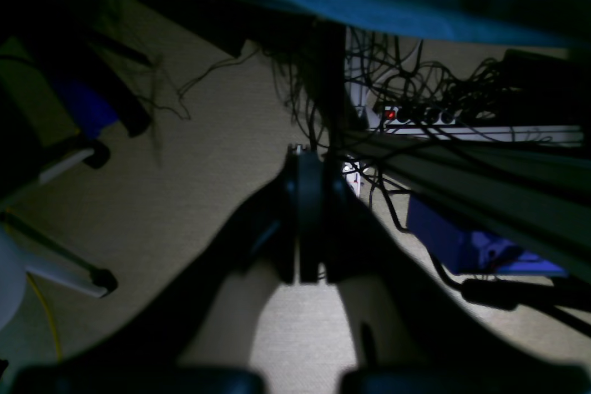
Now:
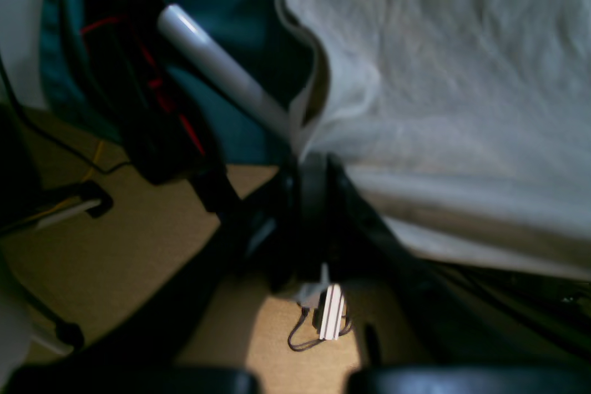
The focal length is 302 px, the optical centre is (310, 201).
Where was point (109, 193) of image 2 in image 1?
[104, 142]
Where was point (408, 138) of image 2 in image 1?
out of view
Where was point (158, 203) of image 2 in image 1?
[153, 147]
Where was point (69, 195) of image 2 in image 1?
[67, 149]
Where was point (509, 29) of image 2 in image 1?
out of view
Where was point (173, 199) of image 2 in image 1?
[167, 140]
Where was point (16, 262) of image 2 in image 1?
[40, 219]
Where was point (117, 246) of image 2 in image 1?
[124, 194]
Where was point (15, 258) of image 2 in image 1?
[38, 215]
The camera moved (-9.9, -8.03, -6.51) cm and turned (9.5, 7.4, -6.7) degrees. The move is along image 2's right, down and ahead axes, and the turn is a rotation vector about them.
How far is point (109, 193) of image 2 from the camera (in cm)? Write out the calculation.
Same point in image 1: (104, 142)
Lens distortion: small
With the camera's turn undone = (104, 142) rotated by (-9.5, -7.4, 6.7) degrees = (54, 162)
Shift in x = 54 - 109 = -55 px
Pixels from centre = 54 - 310 = -256 px
Depth = (focal length · move right - pixels from centre · move ahead) / shift = (302 · (-9.9) - (-256) · (-6.51)) / (-55) = (-2989.8 - 1666.56) / (-55) = -4656.36 / (-55) = 84.7 cm
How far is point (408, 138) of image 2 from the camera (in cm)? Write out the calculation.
Same point in image 1: out of view, so can't triangulate
Depth ≈ 16.6 cm
